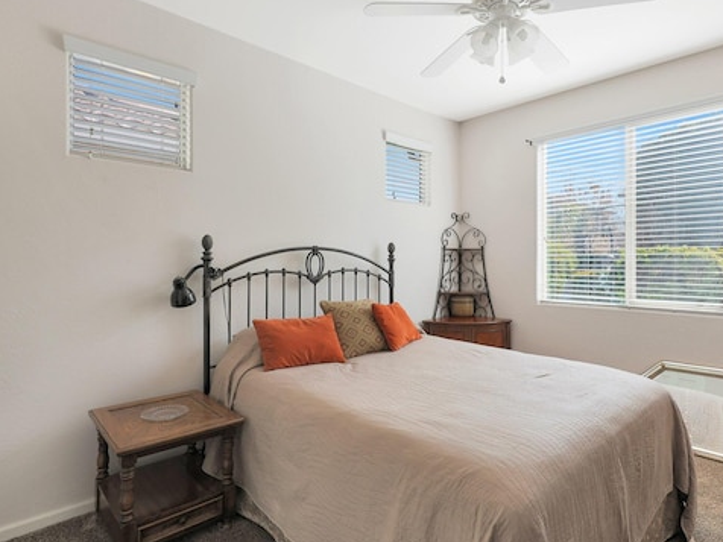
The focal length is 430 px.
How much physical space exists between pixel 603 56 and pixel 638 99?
1.58ft

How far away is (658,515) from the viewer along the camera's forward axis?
70.7 inches

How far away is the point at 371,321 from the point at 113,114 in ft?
6.31

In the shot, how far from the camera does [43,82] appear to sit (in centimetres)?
226

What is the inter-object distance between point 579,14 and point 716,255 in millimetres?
1838

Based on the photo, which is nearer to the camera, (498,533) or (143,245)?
(498,533)

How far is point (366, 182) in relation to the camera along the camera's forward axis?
360 cm

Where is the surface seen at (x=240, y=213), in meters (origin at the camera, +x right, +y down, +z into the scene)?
(-0.77, -0.38, 2.90)

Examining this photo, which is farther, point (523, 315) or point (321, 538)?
point (523, 315)

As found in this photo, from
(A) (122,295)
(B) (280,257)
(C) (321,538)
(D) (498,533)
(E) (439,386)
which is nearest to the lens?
(D) (498,533)

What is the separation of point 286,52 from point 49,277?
199 centimetres

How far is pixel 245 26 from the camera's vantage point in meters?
2.73

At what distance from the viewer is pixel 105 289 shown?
2427mm

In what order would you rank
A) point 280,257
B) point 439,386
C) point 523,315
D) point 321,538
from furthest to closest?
point 523,315
point 280,257
point 439,386
point 321,538

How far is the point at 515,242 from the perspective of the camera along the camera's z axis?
3932mm

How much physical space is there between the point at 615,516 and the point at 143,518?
1.90m

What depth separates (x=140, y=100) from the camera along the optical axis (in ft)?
8.43

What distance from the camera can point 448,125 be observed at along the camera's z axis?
4336 millimetres

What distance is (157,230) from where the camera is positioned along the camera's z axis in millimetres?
2577

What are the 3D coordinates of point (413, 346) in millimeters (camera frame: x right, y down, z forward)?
(372, 521, 2958)

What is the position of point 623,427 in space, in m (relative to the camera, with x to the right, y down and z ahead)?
(1.03, 0.61, 1.61)

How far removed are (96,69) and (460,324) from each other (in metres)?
3.06

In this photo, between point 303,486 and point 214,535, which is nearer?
point 303,486
